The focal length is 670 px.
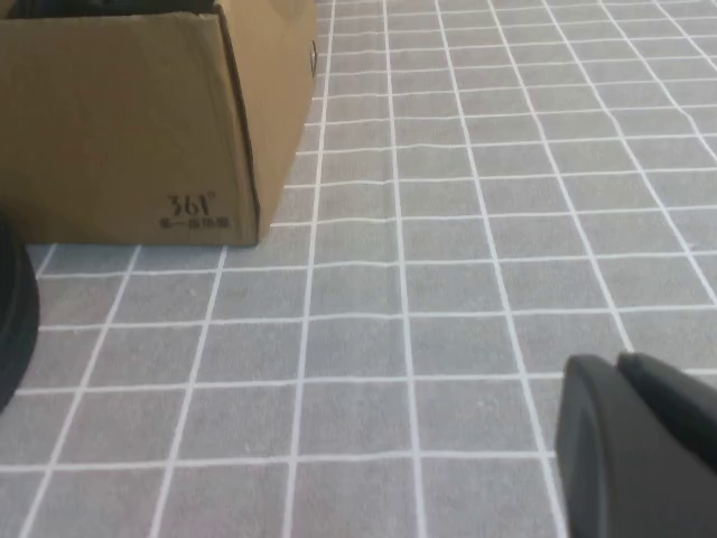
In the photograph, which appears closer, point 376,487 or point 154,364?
point 376,487

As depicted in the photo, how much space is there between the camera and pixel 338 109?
0.486 meters

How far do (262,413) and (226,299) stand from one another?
0.248 ft

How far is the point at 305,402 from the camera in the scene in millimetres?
284

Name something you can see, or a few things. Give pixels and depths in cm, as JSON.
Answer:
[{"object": "box", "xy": [123, 123], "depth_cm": 32.0}]

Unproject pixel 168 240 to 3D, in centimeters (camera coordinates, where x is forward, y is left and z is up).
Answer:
(37.1, 9.9, 2.0)

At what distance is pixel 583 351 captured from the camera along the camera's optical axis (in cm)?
29.9

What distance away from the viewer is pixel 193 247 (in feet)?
1.216

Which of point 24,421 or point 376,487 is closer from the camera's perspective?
point 376,487

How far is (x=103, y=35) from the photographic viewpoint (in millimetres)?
290

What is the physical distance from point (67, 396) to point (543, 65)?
0.417 m

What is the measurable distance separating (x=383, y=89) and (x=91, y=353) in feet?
0.982

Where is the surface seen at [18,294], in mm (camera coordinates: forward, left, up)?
(317, 154, -8)

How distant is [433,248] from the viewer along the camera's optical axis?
359mm

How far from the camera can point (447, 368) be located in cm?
29.5

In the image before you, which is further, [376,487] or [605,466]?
[376,487]

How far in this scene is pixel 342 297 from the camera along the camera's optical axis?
33.3 centimetres

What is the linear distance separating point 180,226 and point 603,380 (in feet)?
0.961
